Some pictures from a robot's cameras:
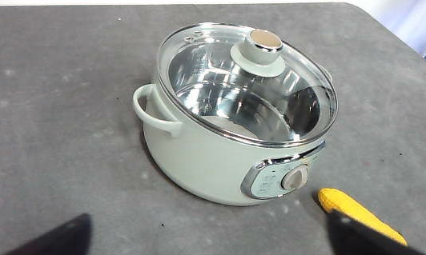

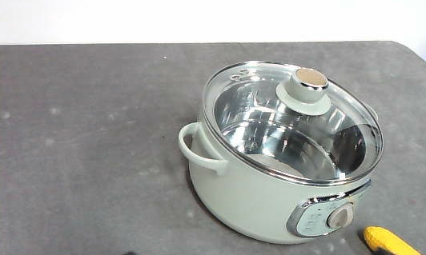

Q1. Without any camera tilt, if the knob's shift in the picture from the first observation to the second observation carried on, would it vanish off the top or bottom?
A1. bottom

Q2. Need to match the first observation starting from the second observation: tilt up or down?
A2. down

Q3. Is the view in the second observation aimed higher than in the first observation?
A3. yes

